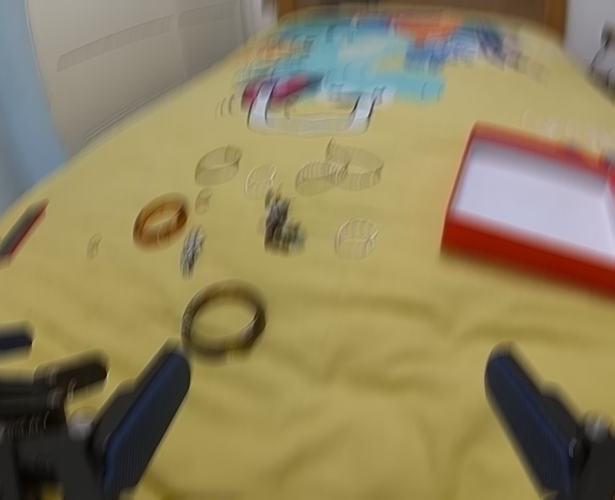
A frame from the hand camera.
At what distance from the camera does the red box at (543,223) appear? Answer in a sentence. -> Its depth is about 12.7 in.
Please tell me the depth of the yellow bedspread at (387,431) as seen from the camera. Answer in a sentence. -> I'd estimate 8.0 in.
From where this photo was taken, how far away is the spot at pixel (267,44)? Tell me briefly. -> 50.9 in from the camera.
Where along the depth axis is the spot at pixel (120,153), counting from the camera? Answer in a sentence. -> Its depth is about 25.7 in.
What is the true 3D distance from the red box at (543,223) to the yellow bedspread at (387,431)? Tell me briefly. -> Looks like 10.9 in.
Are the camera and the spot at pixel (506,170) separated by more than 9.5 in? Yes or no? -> yes
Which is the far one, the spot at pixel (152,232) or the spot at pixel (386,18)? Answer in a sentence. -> I'd go with the spot at pixel (386,18).
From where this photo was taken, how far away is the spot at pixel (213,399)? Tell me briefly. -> About 9.6 in.
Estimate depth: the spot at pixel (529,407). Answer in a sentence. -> It's 2.7 in away.
